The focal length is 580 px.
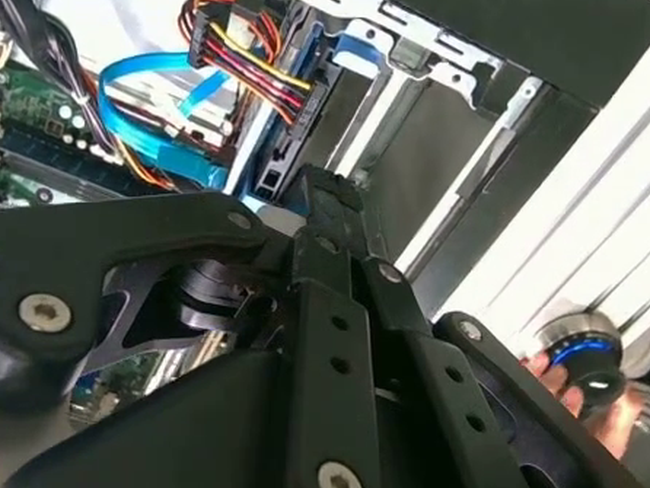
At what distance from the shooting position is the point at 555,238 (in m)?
0.451

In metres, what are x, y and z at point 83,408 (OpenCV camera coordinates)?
(-0.196, 0.134, 0.458)

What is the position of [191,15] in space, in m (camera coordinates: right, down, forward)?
(-0.051, -0.088, 0.217)

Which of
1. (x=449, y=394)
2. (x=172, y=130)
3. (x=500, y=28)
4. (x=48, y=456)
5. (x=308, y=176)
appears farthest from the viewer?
(x=172, y=130)

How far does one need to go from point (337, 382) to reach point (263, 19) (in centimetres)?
21.2

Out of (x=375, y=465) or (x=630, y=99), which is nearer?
(x=375, y=465)

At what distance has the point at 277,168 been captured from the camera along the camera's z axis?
0.236 m

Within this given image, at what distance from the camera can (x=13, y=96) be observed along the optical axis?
1.146ft

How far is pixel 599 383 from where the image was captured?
469 millimetres

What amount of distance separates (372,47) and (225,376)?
0.158 metres

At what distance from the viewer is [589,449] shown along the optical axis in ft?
0.329

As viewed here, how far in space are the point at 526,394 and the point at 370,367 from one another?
37 mm

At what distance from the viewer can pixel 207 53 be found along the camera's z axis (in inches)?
8.43

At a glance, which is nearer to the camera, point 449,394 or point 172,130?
point 449,394

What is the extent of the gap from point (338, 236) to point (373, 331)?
0.108 feet

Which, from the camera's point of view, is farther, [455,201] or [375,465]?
[455,201]

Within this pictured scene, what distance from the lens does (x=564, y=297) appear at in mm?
484

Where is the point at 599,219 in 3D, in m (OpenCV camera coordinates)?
(0.203, -0.018, 0.443)

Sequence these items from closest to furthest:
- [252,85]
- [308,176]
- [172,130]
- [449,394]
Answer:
1. [449,394]
2. [308,176]
3. [252,85]
4. [172,130]

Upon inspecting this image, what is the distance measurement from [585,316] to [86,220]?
0.477 m

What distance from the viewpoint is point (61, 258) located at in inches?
3.08

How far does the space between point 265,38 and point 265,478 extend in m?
0.230

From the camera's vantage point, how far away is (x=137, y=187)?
1.213 feet
